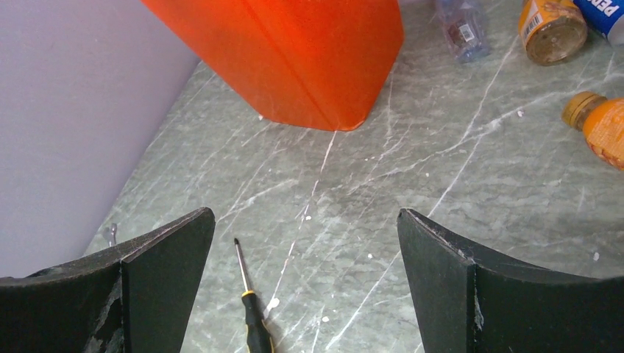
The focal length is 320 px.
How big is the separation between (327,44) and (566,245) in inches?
13.46

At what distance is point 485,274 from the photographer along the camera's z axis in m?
0.073

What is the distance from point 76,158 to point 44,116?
9.8 centimetres

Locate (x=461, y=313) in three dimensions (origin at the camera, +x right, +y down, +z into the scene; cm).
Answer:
(3.8, 3.7, 8.4)

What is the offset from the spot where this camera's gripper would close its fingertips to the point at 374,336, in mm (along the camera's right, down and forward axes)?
(70, 163, 209)

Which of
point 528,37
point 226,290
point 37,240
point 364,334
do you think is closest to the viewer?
point 364,334

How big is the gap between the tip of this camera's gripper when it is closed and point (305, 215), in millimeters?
331

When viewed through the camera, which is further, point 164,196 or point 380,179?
point 164,196

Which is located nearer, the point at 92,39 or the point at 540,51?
the point at 540,51

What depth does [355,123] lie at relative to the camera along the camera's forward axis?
506 millimetres

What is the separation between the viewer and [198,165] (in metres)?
0.650

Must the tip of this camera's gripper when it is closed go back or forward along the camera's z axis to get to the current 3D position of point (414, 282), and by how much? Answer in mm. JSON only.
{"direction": "back", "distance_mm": 24}

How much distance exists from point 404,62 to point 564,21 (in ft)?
0.723

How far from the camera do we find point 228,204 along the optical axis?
22.04 inches

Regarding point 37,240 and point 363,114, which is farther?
point 37,240

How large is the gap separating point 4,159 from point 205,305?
0.471 meters

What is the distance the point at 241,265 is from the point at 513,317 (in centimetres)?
45.9

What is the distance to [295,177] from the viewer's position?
0.521 meters

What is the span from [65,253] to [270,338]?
548 millimetres

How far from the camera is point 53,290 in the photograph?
0.200ft

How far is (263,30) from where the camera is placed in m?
0.354

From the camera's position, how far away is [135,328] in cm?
8.7

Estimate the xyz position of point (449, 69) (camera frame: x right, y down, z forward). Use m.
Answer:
(0.204, -0.163, 0.489)

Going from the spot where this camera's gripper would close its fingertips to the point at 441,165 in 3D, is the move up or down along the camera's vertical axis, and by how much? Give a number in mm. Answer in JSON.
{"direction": "up", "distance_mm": 31}

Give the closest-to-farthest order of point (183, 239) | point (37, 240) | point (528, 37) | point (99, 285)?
1. point (99, 285)
2. point (183, 239)
3. point (528, 37)
4. point (37, 240)

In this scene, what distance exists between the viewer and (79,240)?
27.07 inches

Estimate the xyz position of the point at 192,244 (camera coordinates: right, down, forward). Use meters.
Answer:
(-0.050, 0.028, 0.126)
